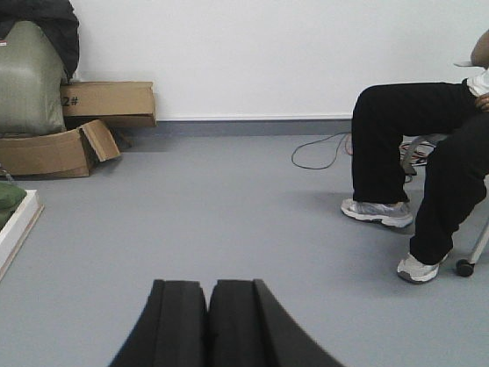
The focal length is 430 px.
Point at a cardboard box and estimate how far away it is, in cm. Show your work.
Pixel: (125, 104)
Edge pixels: (108, 82), (108, 125)
Size in the image = 125 − 82 = 43 px
Real size ≈ 24.1 cm
Distance from the camera = focal length × real size / size in the image = 430 × 24.1 / 43 = 241.0 cm
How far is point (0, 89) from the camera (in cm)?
200.2
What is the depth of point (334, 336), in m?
1.29
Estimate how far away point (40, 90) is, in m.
2.06
